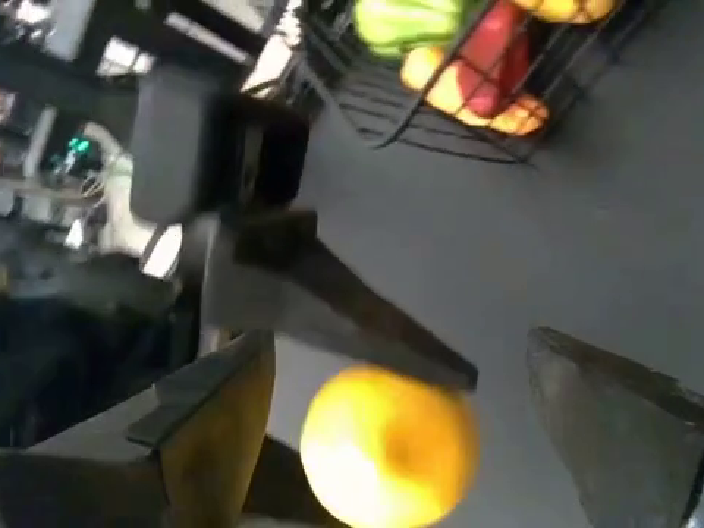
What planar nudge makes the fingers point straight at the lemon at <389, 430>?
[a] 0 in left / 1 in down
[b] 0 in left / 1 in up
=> [a] 0 in left / 1 in down
